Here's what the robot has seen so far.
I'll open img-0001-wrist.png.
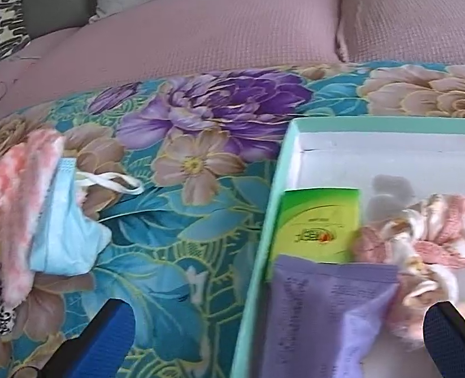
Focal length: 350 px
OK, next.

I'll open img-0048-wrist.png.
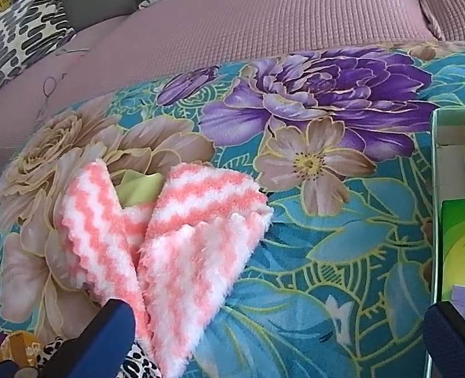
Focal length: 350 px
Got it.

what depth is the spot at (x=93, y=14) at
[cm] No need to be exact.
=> 103 centimeters
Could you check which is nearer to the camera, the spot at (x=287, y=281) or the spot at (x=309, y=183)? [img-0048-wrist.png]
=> The spot at (x=287, y=281)
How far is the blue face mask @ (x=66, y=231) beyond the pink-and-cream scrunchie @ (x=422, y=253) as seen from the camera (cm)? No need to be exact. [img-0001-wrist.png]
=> 6 centimeters
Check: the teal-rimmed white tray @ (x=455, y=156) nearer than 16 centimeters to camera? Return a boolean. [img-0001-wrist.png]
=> False
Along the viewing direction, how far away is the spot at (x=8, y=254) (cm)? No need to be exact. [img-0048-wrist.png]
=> 32 centimeters
